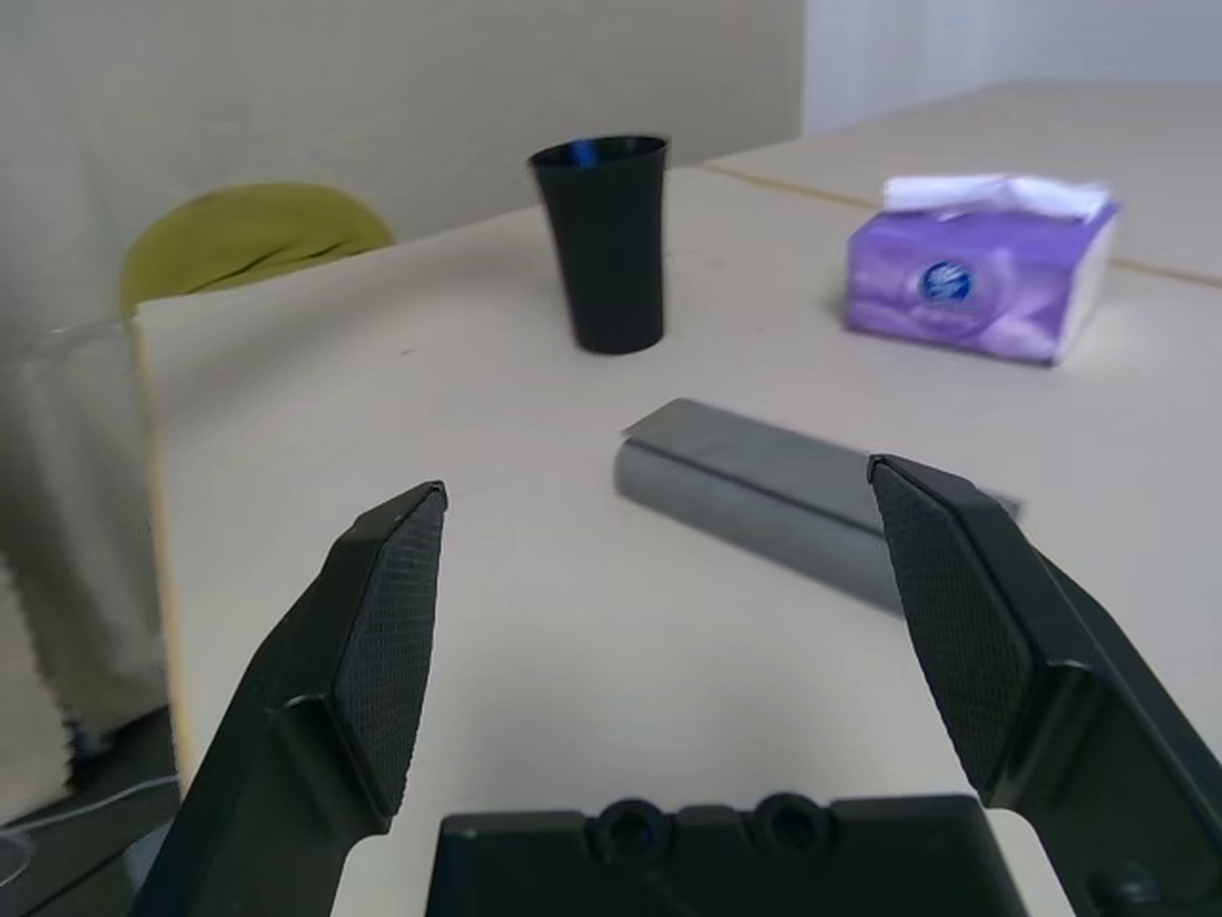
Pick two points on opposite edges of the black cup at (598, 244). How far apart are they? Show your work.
Real size ~ 12.7 cm
Endpoints: (598, 138), (598, 352)
Size in pixels = 352 - 138 = 214 px
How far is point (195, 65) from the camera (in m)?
0.915
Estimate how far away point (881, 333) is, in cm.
43.3
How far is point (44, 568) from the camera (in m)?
1.031
